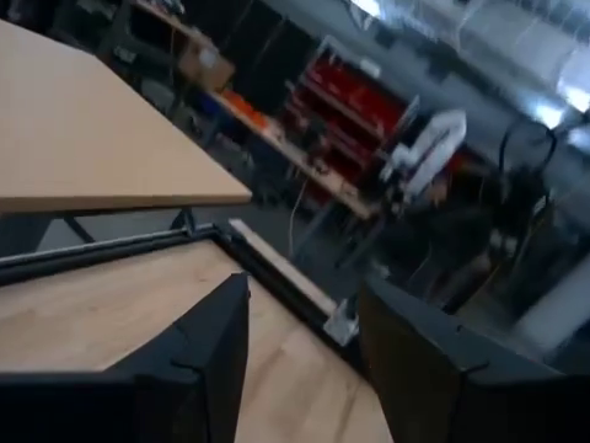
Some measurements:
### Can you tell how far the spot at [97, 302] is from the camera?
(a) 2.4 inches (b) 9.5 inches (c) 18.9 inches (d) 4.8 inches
c

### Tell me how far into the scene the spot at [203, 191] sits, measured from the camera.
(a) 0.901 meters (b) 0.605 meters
a

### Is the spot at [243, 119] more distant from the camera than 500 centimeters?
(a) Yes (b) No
b

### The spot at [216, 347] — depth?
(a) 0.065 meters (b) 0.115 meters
a

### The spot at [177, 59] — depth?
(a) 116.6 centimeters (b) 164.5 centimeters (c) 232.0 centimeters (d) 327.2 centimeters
d

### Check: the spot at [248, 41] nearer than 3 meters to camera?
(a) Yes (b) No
b

